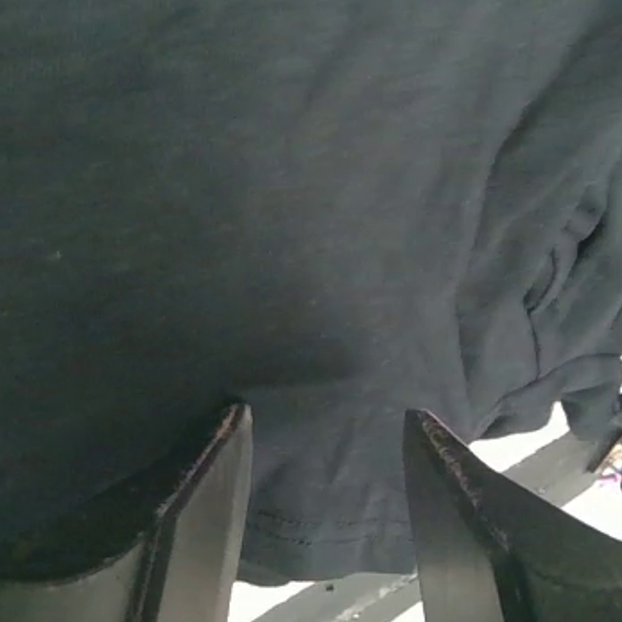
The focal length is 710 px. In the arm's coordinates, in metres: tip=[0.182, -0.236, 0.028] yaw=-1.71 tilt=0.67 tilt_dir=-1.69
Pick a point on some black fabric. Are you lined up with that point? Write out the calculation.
Black fabric: pixel (126, 164)
Where the gripper would land if lowered vertically: (316, 413)
Gap right in the picture ≈ -0.024 m
Gap up in the picture ≈ 0.070 m
Picture right, in the arm's axes = (cos(yaw), sin(yaw)) = (cos(-1.71), sin(-1.71)) = (-0.139, -0.990)
Picture up, in the arm's axes = (-sin(yaw), cos(yaw)) = (0.990, -0.139)
Move = gap right × picture right + gap up × picture up = -0.024 × (-0.139, -0.990) + 0.070 × (0.990, -0.139) = (0.073, 0.014) m
Goal = tip + move = (0.182, -0.236) + (0.073, 0.014) = (0.255, -0.222) m
Length of the move = √(0.073² + 0.014²) = 0.074 m
Lined up (within 0.02 m)? 0.074 ≥ 0.02, so no
